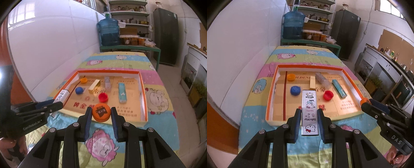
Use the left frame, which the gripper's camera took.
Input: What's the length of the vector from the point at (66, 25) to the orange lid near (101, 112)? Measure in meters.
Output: Roughly 0.543 m.
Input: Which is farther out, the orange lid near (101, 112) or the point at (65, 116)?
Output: The point at (65, 116), I'd say.
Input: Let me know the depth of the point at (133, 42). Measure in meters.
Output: The camera is 0.864 m from the point at (133, 42).
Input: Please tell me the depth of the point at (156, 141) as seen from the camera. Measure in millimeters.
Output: It's about 48 mm away.
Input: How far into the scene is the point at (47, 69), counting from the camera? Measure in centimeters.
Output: About 31.2 cm.
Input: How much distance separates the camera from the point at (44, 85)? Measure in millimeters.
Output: 301 mm or so.
